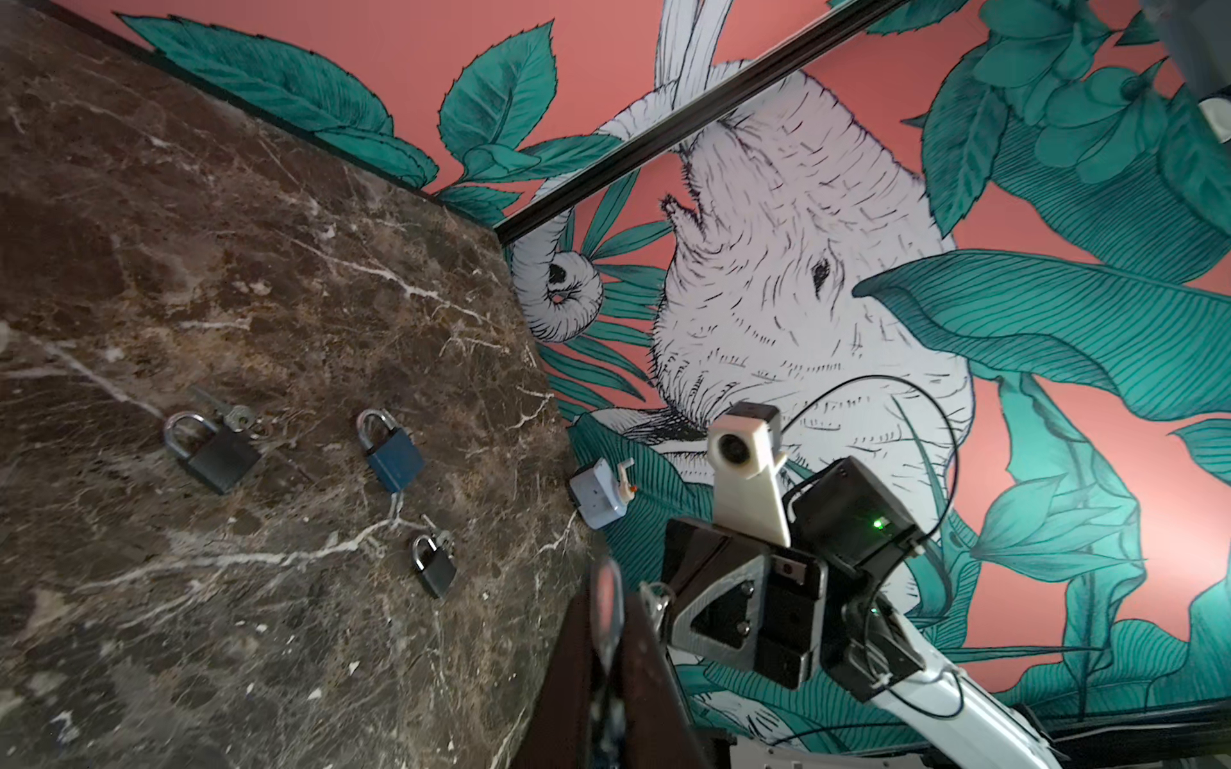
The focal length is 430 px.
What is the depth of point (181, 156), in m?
0.33
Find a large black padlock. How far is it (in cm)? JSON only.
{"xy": [220, 463], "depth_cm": 26.9}
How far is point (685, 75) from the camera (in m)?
0.66
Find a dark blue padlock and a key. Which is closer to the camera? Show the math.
Dark blue padlock: at (395, 460), depth ≈ 38.5 cm
Key: at (237, 414), depth ≈ 29.4 cm
Comparison: 29.4 < 38.5
Answer: key
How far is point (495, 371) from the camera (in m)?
0.62
